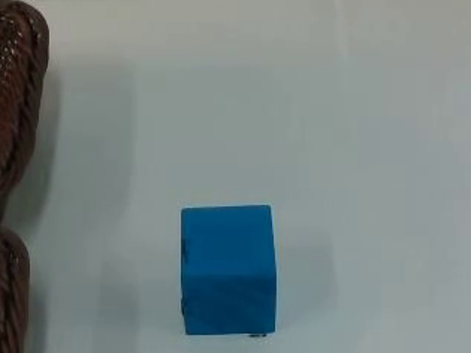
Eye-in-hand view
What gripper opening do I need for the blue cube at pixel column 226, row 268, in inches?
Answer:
Approx. 1.8 in.
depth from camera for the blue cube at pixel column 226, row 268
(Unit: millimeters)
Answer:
Approx. 453 mm.
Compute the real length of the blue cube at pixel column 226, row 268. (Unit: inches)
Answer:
Approx. 2.6 in.
